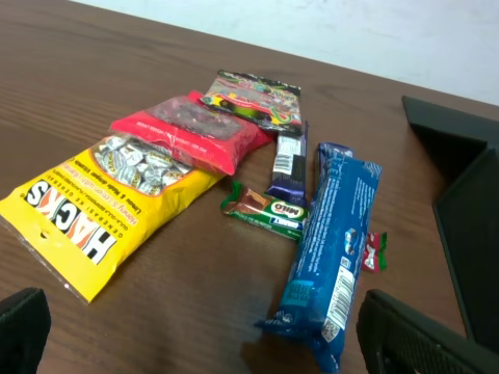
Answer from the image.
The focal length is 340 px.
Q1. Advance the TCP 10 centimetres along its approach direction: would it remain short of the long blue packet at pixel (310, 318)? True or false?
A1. False

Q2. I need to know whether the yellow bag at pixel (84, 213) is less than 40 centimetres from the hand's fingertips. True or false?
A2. True

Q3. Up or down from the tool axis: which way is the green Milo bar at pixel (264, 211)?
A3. For pointing at the green Milo bar at pixel (264, 211), the required vertical shift in gripper coordinates is down.

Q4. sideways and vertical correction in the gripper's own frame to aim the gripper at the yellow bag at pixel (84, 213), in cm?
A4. To center the yellow bag at pixel (84, 213) on the tool axis, the gripper moves 8.5 centimetres to the left and 5.4 centimetres down.

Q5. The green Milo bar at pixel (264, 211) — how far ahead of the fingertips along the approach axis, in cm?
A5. Something like 17.5 centimetres.

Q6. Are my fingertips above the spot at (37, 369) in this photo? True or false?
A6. True.

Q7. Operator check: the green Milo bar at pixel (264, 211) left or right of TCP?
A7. Easy: right.

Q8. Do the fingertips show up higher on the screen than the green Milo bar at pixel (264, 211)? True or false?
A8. False.

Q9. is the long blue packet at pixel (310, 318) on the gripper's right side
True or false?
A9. True

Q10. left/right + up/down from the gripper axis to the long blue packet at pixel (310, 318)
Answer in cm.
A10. You'd move 6.5 centimetres to the right and 8.6 centimetres down.

